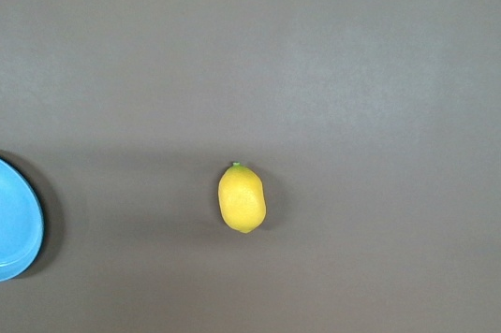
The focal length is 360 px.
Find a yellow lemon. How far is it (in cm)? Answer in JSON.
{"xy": [242, 198], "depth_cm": 45.6}
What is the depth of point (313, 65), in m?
0.464
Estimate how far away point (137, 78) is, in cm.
47.6
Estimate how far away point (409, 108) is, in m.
0.474
